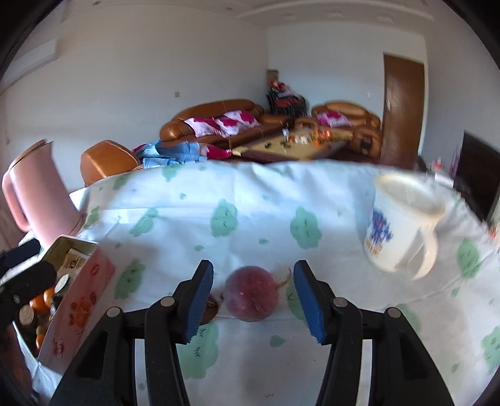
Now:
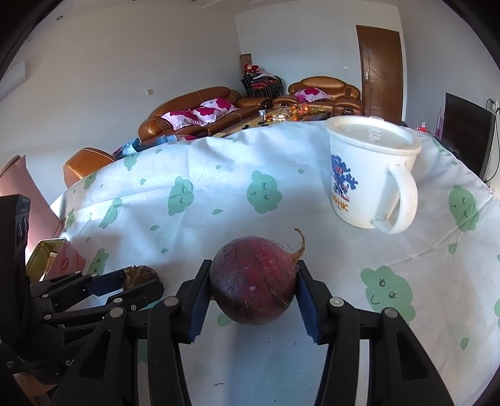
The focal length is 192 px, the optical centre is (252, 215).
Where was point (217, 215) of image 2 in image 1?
[263, 244]
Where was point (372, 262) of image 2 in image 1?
[392, 300]
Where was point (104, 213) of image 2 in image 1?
[136, 220]
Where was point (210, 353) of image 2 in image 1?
[263, 370]
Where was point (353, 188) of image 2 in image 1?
[388, 240]
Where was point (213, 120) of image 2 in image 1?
[235, 133]
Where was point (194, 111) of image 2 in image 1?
[217, 121]
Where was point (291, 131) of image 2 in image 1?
[334, 174]
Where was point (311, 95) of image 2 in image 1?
[333, 119]
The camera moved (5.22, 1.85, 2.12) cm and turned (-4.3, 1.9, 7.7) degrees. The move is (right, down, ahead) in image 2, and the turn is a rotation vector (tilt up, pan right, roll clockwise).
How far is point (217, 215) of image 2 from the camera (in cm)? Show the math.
Same point in image 1: (263, 244)
Lens distortion: small
Corrected for the turn = (263, 244) rotated by (4.3, -1.9, -7.7) degrees = (259, 228)
Disparity in x = 259 - 217 = 42 px
Pixels from centre = 259 - 252 = 7 px
Depth = (focal length · move right - pixels from centre · move ahead) / disparity = (192 · 5.22 - 7 · 2.12) / 42 = (1002.24 - 14.84) / 42 = 987.4 / 42 = 23.5 cm
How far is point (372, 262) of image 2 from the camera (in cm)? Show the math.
Same point in image 1: (392, 300)
Lens distortion: too large to triangulate
Depth by eye ≈ 14.4 cm
